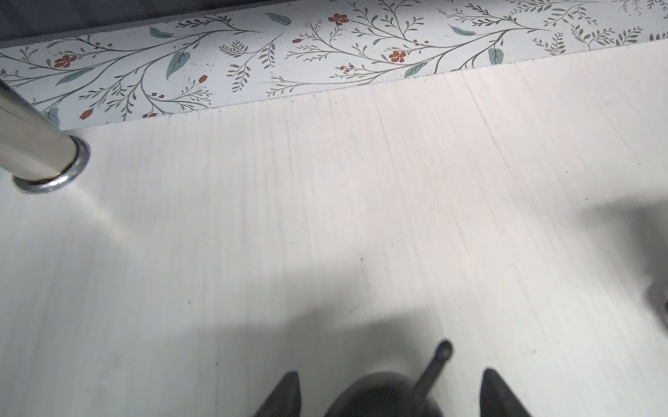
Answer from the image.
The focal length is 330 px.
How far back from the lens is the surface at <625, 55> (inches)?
7.1 in.

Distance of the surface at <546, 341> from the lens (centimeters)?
11.5 cm.

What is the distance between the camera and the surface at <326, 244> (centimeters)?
14.5 cm.

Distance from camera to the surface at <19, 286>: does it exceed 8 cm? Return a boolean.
True

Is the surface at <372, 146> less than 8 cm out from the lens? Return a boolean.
False

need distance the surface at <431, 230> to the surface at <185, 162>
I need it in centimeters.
12.1 cm.

